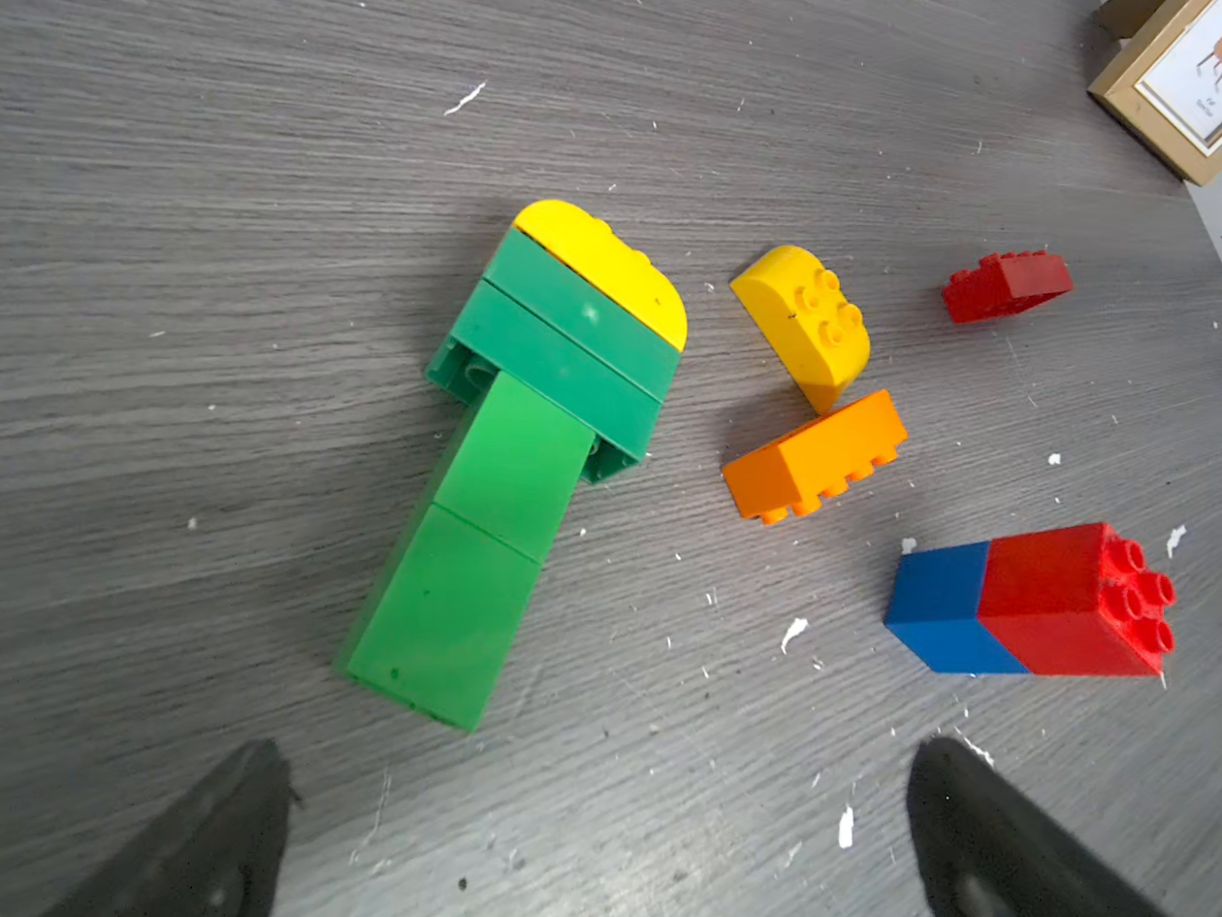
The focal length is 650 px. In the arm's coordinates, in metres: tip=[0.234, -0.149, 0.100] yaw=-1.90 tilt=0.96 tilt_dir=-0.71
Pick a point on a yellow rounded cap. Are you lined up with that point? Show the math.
Yellow rounded cap: at (608, 269)
Spot straight below the gripper: (432, 750)
Error right in the picture ~ 0.032 m
Error up in the picture ~ 0.122 m
Picture right, in the arm's axes = (cos(yaw), sin(yaw)) = (cos(-1.90), sin(-1.90)) = (-0.323, -0.946)
Picture up, in the arm's axes = (-sin(yaw), cos(yaw)) = (0.946, -0.323)
Move = error right * picture right + error up * picture up = 0.032 * (-0.323, -0.946) + 0.122 * (0.946, -0.323) = (0.105, -0.070) m
Goal = tip + move = (0.234, -0.149) + (0.105, -0.070) = (0.339, -0.219) m
Distance to move = sqrt(0.105**2 + (-0.070)**2) = 0.126 m
Lined up (within 0.02 m)? 0.126 >= 0.02, so no
